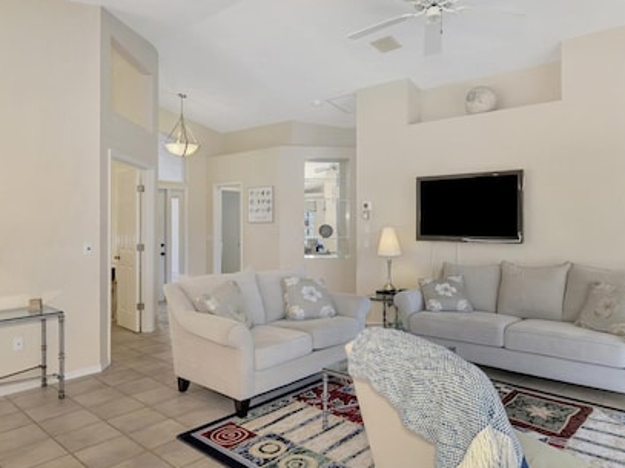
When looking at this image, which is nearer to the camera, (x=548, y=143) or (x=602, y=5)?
(x=602, y=5)

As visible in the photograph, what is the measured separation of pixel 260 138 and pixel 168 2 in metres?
3.96

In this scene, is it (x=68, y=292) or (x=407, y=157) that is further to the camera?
(x=407, y=157)

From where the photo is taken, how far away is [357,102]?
593cm

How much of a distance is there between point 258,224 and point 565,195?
4942 mm

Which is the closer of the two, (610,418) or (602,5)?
(610,418)

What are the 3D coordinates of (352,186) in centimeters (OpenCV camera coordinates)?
(67, -80, 749)

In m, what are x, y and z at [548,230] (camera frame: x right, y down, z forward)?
(2.35, -0.04, 4.45)

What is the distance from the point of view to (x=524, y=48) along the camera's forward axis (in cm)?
446

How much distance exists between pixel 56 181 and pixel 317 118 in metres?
4.32

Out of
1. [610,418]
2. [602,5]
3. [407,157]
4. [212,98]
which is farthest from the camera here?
[212,98]

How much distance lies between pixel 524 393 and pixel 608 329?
0.81 m

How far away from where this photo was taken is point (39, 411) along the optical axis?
3457mm

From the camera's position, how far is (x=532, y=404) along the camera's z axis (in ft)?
11.2

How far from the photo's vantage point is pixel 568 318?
12.9 feet

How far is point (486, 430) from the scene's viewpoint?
122 centimetres

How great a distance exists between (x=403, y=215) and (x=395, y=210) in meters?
0.12

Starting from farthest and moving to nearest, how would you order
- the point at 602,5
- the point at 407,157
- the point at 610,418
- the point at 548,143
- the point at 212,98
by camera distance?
the point at 212,98, the point at 407,157, the point at 548,143, the point at 602,5, the point at 610,418

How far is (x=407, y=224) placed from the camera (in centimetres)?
553

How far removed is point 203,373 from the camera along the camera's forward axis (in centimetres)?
351

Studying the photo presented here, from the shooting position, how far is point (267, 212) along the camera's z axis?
25.4 ft

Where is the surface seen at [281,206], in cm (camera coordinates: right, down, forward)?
(-49, -47, 754)

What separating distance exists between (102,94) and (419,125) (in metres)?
3.39
